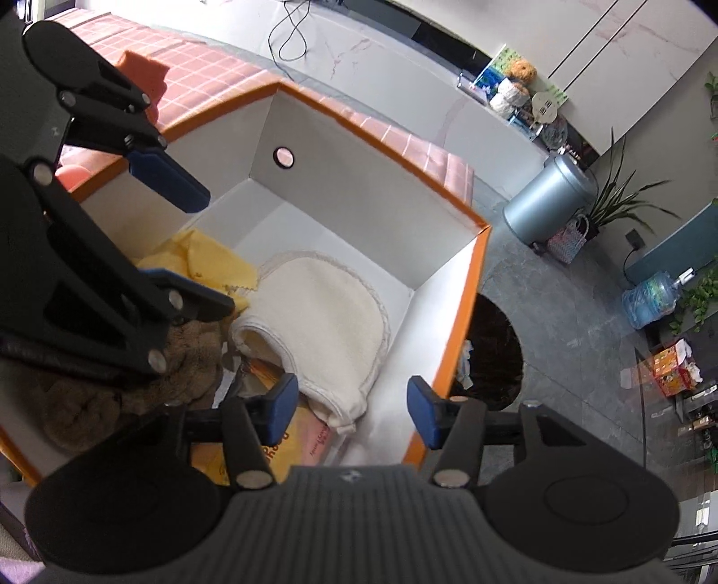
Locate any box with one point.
(471, 279)
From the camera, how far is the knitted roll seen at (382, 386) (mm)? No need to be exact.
I can't see the knitted roll here.
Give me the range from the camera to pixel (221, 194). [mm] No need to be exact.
281 millimeters
